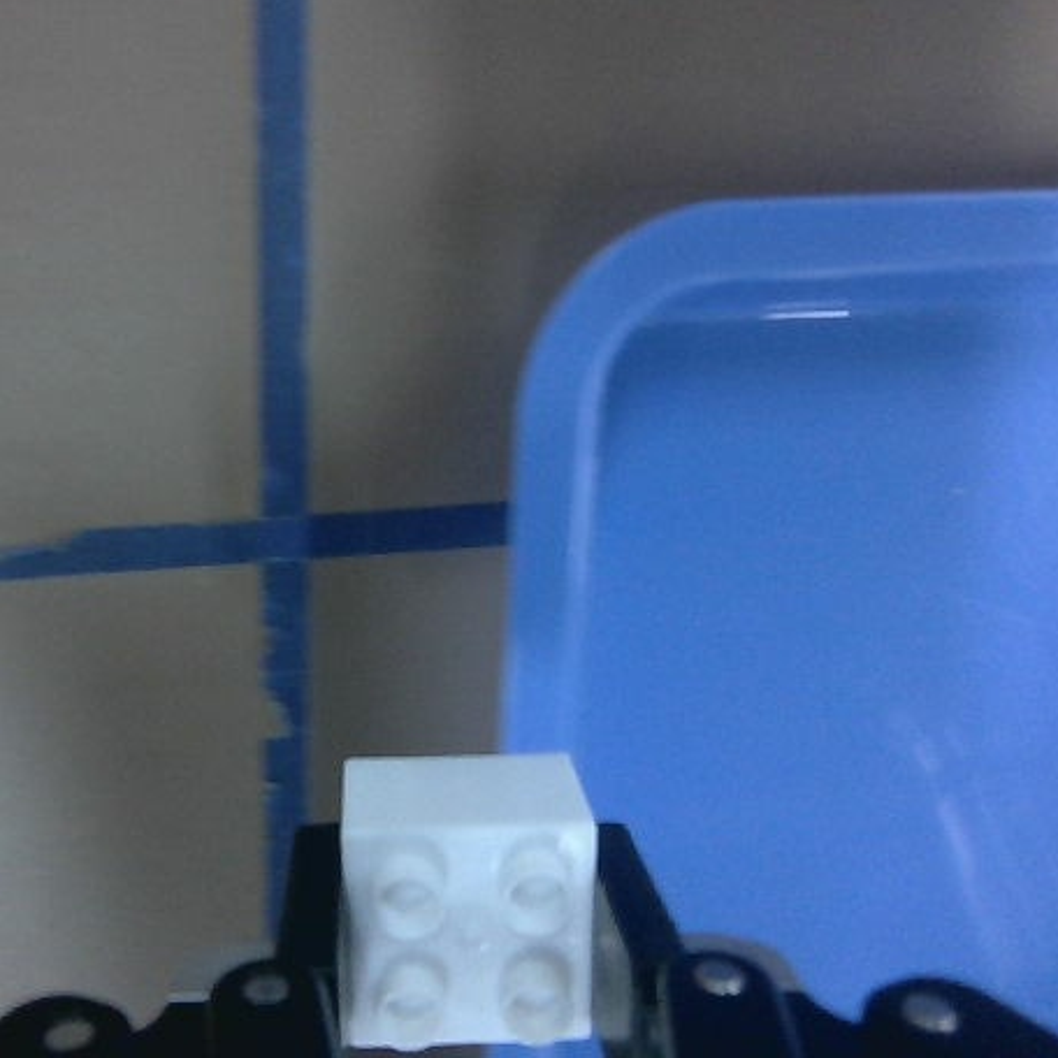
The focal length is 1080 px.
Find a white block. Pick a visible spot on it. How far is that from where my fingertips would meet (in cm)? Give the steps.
Where the fingertips would meet: at (458, 891), depth ≈ 16.0 cm
White block: at (469, 850), depth ≈ 13.1 cm
Forward = object depth - fingertip depth = 13.1 - 16.0 = -2.9 cm
Right of the fingertips ≈ -0.1 cm
Down from the fingertips ≈ -1.6 cm
Distance = sqrt(forward^2 + right^2 + down^2) = sqrt((-2.9)^2 + (-0.1)^2 + (-1.6)^2) = 3.3 cm
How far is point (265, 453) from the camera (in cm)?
22.2
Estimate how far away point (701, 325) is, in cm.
22.4
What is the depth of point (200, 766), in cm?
23.9
